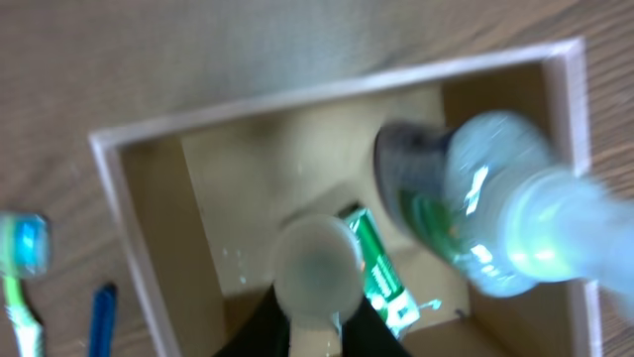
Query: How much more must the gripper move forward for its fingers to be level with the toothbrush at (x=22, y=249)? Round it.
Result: 3 inches
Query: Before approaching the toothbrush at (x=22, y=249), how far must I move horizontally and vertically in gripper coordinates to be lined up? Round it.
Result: left 7 inches and down 2 inches
